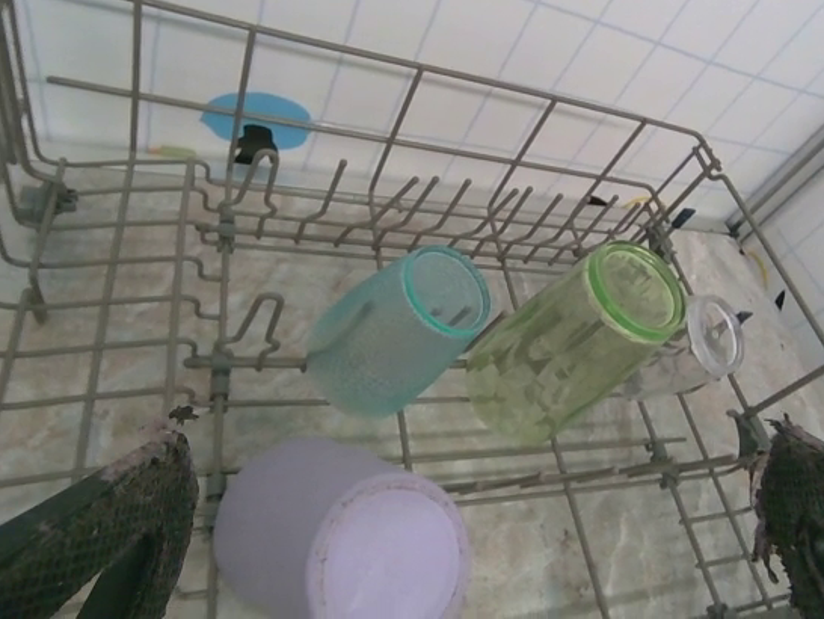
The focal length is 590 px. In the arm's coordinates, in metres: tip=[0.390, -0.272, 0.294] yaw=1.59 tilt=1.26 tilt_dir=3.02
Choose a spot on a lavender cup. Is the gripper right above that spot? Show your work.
Lavender cup: at (338, 544)
Where the gripper would land: below the image
Offset right in the image ~ 0.003 m
Offset up in the image ~ 0.023 m
Image right, in the arm's axes = (cos(yaw), sin(yaw)) = (cos(1.59), sin(1.59)) = (-0.019, 1.000)
Image up, in the arm's axes = (-sin(yaw), cos(yaw)) = (-1.000, -0.019)
Move = offset right * image right + offset up * image up = 0.003 * (-0.019, 1.000) + 0.023 * (-1.000, -0.019) = (-0.023, 0.003) m
Target = tip + move = (0.390, -0.272) + (-0.023, 0.003) = (0.367, -0.269) m
Distance to move = sqrt((-0.023)**2 + 0.003**2) = 0.023 m
Lined up (within 0.02 m)? 0.023 >= 0.02, so no
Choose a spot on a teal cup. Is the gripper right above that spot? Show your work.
Teal cup: at (391, 332)
Where the gripper would land: below the image
Offset right in the image ~ 0.023 m
Offset up in the image ~ 0.139 m
Image right, in the arm's axes = (cos(yaw), sin(yaw)) = (cos(1.59), sin(1.59)) = (-0.019, 1.000)
Image up, in the arm's axes = (-sin(yaw), cos(yaw)) = (-1.000, -0.019)
Move = offset right * image right + offset up * image up = 0.023 * (-0.019, 1.000) + 0.139 * (-1.000, -0.019) = (-0.139, 0.020) m
Target = tip + move = (0.390, -0.272) + (-0.139, 0.020) = (0.251, -0.252) m
Distance to move = sqrt((-0.139)**2 + 0.020**2) = 0.140 m
Lined up (within 0.02 m)? 0.140 >= 0.02, so no
